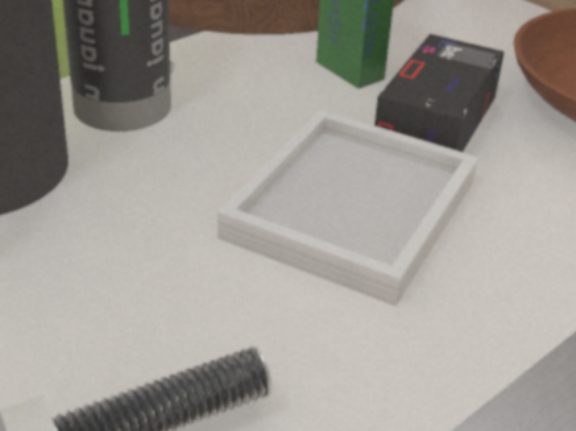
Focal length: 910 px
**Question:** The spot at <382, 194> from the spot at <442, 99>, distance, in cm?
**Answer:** 5.3 cm

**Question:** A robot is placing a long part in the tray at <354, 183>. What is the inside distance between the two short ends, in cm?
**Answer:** 7.7 cm

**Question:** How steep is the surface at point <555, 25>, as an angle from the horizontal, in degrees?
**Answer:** 62 deg

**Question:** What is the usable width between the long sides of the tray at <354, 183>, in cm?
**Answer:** 6.3 cm

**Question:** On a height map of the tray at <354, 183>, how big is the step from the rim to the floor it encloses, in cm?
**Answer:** 0.8 cm

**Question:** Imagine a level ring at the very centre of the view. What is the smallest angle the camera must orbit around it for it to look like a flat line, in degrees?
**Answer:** 37 deg

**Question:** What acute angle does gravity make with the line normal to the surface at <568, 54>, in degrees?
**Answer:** 36 deg

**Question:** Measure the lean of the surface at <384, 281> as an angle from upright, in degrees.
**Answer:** 1 deg

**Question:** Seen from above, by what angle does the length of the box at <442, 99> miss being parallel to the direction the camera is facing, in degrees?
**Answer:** 24 deg

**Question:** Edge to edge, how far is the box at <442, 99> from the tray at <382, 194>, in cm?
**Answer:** 0.3 cm

